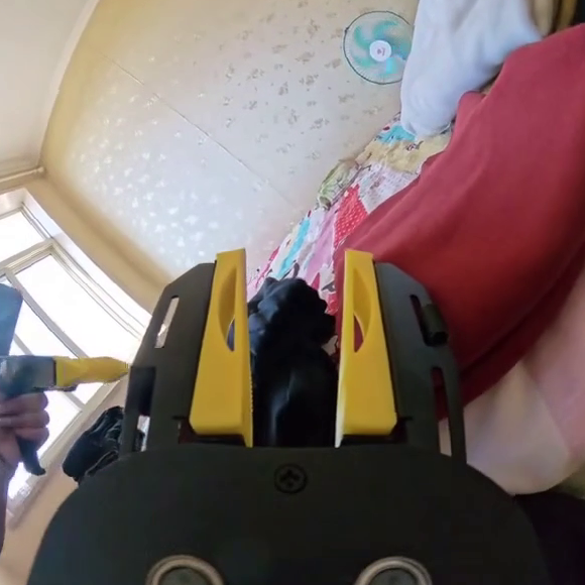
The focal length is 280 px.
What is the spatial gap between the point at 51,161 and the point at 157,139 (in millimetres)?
1416

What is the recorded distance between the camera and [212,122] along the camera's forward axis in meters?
1.632

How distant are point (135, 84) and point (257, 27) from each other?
1017 millimetres

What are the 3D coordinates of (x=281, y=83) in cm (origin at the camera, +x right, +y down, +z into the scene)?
(-6.5, -128.5, 143.6)

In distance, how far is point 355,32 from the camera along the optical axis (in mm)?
1139

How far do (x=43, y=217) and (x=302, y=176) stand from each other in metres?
2.423

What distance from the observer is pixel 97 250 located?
2.165m

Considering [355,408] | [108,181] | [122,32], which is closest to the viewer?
[355,408]

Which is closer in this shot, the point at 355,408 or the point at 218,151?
the point at 355,408

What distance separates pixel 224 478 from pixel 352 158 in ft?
6.011

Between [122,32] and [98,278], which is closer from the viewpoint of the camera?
[122,32]

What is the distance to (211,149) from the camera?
1734mm

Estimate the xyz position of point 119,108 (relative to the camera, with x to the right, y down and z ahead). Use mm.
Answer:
(-1368, -1400, 1646)

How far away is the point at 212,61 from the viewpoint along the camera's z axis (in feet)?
4.610

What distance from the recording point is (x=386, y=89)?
134.2 centimetres

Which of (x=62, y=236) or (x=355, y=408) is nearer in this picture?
(x=355, y=408)

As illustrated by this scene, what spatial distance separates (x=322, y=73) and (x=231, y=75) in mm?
594

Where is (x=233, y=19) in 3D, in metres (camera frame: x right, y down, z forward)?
(-0.380, -1.715, 1.228)

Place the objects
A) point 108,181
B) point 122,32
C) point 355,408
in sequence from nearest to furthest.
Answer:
point 355,408, point 122,32, point 108,181

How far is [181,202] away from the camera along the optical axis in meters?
1.971

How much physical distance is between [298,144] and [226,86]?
2.075ft

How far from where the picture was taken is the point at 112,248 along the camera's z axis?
2.295 m

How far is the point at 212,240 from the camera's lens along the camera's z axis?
2.087m
